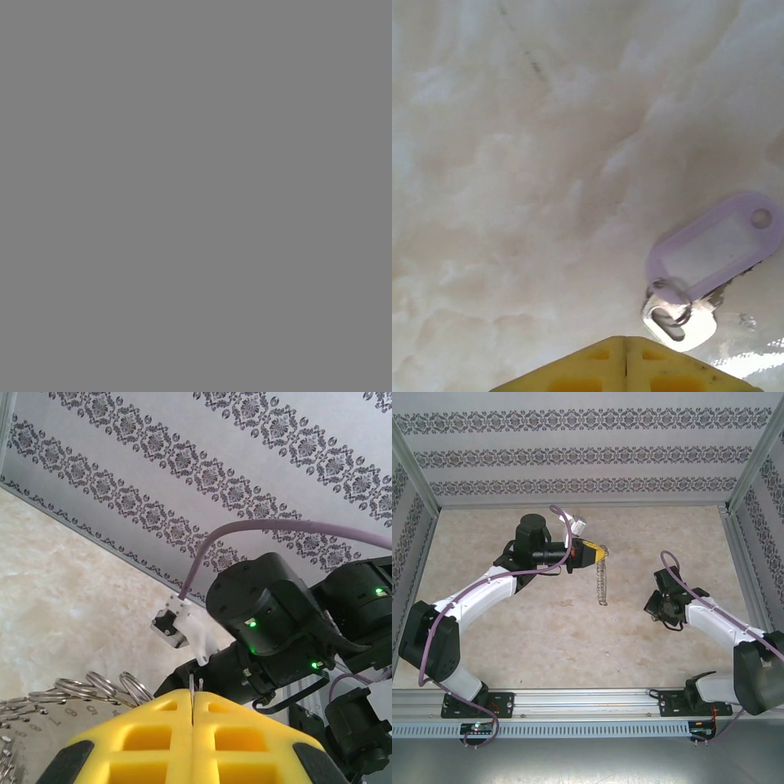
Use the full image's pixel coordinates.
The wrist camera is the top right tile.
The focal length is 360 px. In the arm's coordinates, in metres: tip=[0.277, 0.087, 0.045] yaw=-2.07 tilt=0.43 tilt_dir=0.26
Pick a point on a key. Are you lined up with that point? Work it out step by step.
Key: at (684, 327)
Where the gripper would land: (658, 302)
Error right in the picture ≈ 0.010 m
Error up in the picture ≈ -0.008 m
Picture right, in the arm's axes = (cos(yaw), sin(yaw)) = (cos(-2.07), sin(-2.07)) = (-0.479, -0.878)
Picture up, in the arm's axes = (-sin(yaw), cos(yaw)) = (0.878, -0.479)
Move = error right × picture right + error up × picture up = 0.010 × (-0.479, -0.878) + (-0.008) × (0.878, -0.479) = (-0.012, -0.005) m
New position = tip + move = (0.277, 0.087) + (-0.012, -0.005) = (0.265, 0.082) m
Length of the move = √((-0.012)² + (-0.005)²) = 0.013 m
Lined up (within 0.02 m)? 0.013 < 0.02, so yes
